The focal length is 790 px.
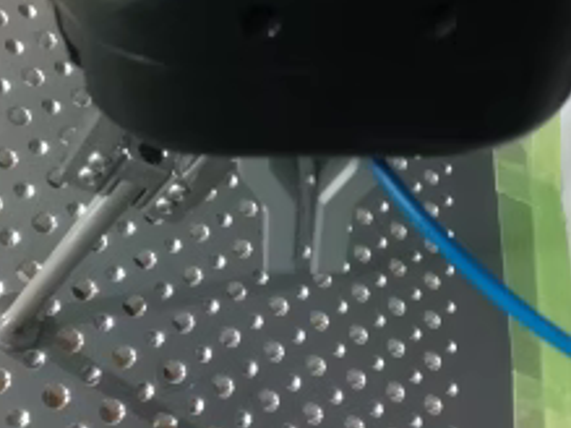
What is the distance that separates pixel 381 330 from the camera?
0.349m

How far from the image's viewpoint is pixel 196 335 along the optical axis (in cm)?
30.0

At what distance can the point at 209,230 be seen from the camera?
32.3 centimetres

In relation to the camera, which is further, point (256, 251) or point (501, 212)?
point (501, 212)

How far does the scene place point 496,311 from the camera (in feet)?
1.288

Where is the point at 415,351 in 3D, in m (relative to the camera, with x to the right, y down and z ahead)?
(0.058, 0.061, 0.355)

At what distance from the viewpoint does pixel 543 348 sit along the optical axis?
39.7 centimetres

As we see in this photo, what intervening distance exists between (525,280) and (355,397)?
0.436 ft

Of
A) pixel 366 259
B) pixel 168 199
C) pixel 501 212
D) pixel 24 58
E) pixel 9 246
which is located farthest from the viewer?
pixel 501 212

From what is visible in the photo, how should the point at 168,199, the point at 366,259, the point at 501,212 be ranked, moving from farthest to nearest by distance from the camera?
the point at 501,212
the point at 366,259
the point at 168,199

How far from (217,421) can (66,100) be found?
0.138 meters

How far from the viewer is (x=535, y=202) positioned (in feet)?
1.454

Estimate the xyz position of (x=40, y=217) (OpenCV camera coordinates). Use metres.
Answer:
(-0.090, 0.001, 0.287)

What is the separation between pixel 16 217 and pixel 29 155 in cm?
2.7

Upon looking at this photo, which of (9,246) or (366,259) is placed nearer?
(9,246)

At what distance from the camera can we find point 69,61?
32.0cm

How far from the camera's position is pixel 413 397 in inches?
13.48

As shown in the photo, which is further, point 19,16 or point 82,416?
point 19,16

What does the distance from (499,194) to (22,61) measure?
0.255m

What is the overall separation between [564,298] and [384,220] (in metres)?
0.114

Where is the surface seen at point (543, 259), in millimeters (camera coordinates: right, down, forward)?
(136, 24, 426)

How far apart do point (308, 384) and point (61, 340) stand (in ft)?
0.334

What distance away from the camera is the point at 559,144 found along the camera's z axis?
475 mm
